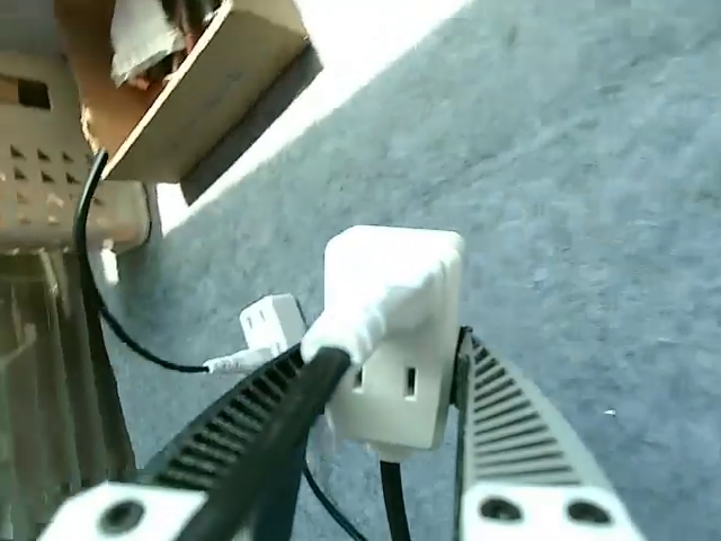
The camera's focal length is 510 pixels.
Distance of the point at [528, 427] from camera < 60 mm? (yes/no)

no

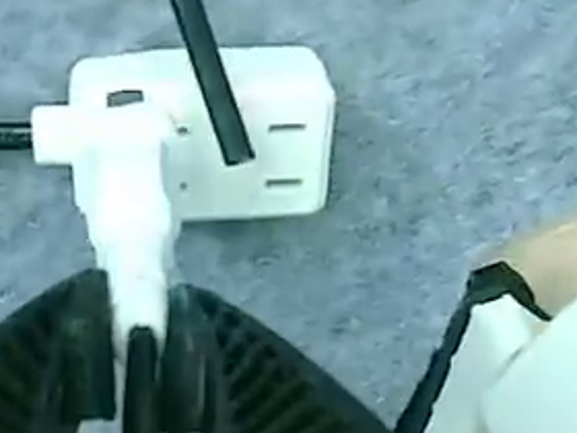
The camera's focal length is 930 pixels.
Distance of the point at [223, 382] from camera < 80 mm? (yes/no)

no

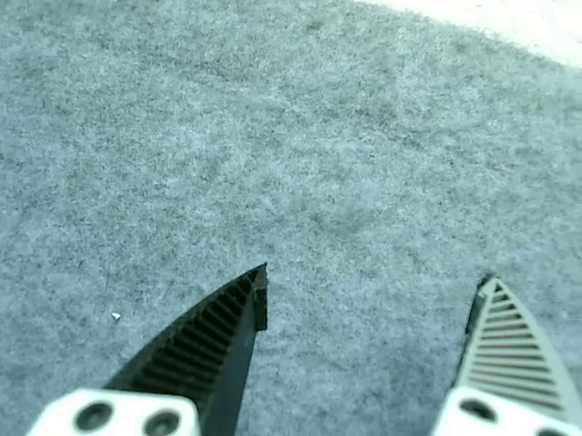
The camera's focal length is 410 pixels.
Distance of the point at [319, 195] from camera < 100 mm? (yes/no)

no

